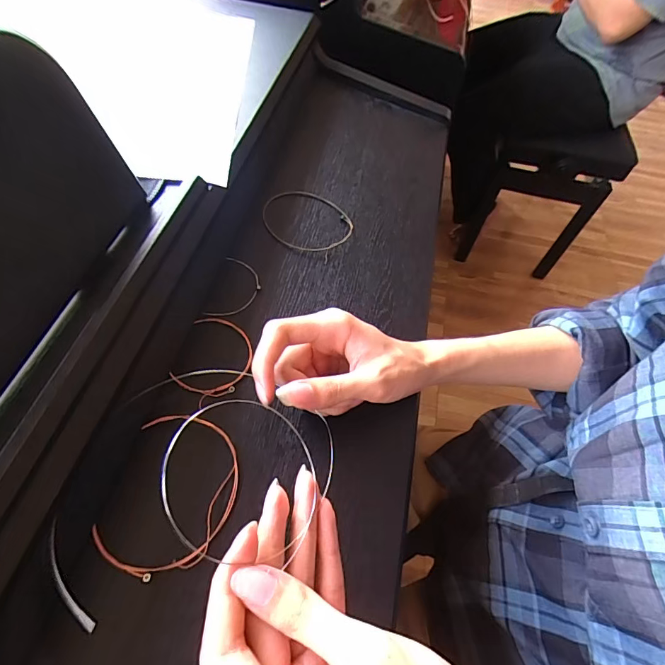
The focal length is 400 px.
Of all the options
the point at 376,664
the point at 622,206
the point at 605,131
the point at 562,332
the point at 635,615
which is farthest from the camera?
the point at 622,206

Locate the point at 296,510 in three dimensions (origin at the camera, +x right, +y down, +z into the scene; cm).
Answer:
(-1.8, 8.9, 20.1)

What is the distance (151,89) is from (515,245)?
4.075 ft

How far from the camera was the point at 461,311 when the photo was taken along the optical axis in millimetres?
1307

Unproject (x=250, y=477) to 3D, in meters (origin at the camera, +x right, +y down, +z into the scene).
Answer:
(-0.056, 0.100, 0.278)

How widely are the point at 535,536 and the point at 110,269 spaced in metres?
0.417

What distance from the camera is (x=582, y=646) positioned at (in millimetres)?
314

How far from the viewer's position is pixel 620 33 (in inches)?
33.46

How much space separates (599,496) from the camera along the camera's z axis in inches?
10.46

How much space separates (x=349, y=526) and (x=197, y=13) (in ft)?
2.247

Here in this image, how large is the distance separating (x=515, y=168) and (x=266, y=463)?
111.5 cm

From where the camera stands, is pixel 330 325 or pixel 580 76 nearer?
pixel 330 325

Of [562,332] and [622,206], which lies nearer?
[562,332]

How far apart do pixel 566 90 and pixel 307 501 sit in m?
1.273

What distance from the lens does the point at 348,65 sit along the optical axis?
0.554 meters

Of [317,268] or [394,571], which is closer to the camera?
[394,571]

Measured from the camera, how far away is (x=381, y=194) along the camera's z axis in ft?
1.505

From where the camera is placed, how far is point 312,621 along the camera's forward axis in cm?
16.5

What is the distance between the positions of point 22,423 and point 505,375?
13.08 inches

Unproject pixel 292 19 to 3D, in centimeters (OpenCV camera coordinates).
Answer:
(-5.2, -40.6, 52.3)

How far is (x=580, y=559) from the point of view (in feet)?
1.096

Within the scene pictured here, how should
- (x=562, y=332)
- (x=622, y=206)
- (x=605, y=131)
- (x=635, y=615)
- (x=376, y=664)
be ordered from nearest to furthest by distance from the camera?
(x=376, y=664) → (x=635, y=615) → (x=562, y=332) → (x=605, y=131) → (x=622, y=206)

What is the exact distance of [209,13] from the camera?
548 millimetres
